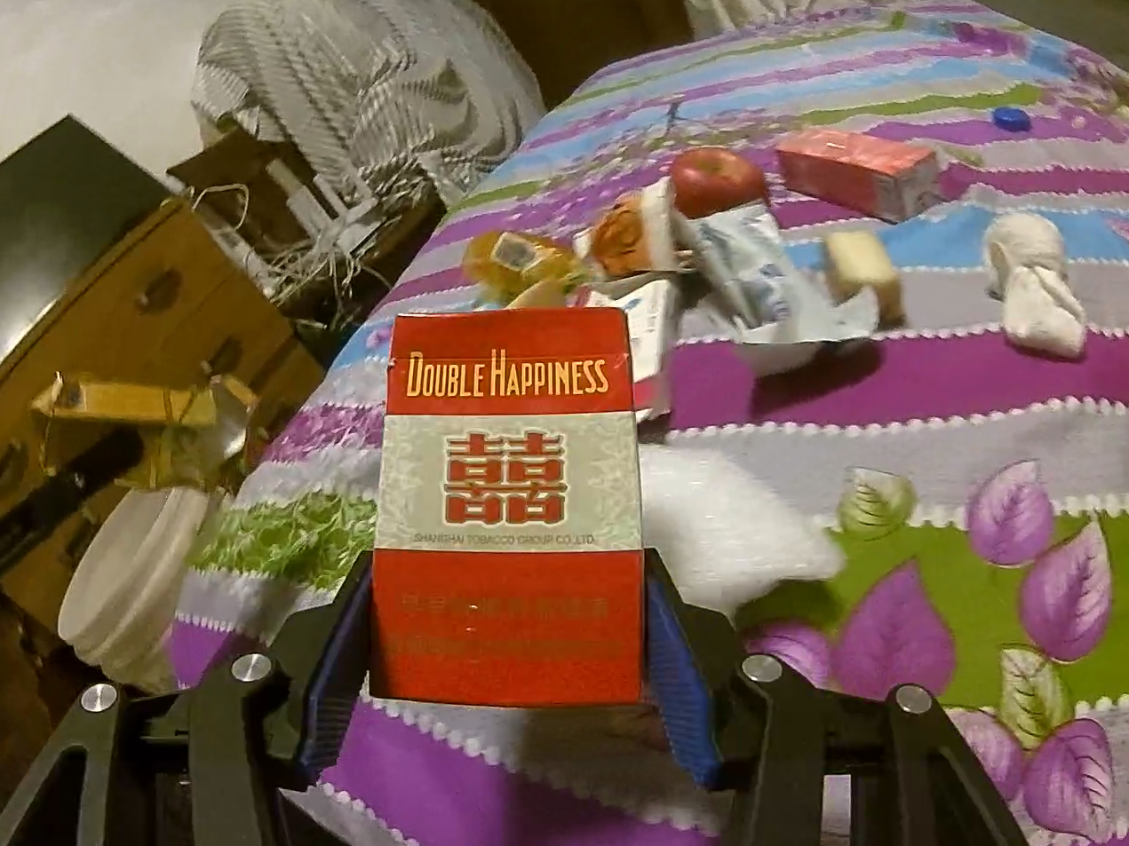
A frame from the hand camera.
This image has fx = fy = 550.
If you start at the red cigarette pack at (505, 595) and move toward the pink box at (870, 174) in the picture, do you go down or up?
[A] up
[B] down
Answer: A
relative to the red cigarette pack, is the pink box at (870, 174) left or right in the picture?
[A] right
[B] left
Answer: A
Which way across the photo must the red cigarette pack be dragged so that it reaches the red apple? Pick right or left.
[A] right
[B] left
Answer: A
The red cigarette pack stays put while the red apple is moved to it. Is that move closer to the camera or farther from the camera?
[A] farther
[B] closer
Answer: B
